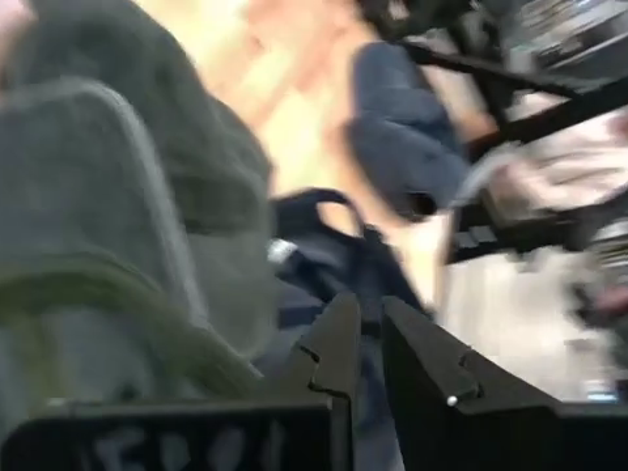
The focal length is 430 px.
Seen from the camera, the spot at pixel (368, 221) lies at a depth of 369 millimetres.
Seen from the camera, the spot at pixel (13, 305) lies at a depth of 203 millimetres.
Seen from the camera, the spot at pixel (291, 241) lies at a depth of 305 millimetres.
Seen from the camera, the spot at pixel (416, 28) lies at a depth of 514 millimetres.
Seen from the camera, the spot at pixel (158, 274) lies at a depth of 230 millimetres.
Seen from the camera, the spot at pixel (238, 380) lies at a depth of 228 millimetres.
